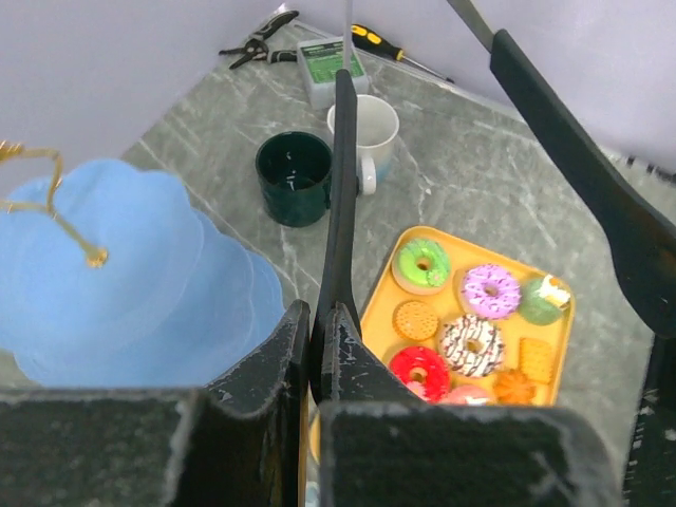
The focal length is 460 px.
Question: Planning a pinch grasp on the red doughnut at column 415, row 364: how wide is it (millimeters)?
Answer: 37 millimeters

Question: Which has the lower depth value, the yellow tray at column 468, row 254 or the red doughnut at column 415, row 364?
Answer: The red doughnut

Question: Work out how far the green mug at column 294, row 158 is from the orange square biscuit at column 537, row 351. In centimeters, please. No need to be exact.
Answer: 36 centimeters

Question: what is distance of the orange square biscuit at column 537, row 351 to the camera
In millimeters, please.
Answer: 508 millimeters

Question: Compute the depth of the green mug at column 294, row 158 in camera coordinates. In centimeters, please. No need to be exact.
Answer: 57 centimeters

